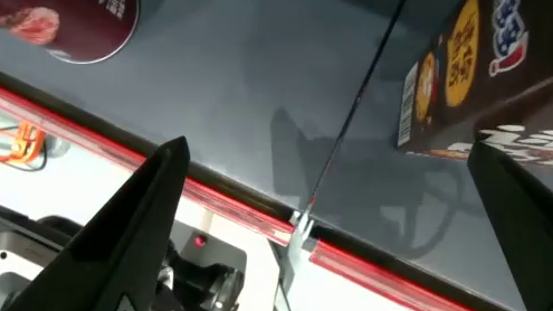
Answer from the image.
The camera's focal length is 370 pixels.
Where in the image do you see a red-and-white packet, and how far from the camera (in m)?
not in view
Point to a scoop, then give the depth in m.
no scoop in this image
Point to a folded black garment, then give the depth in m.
not in the image
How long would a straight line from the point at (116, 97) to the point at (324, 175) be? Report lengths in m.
0.132
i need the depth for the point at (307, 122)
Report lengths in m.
0.210
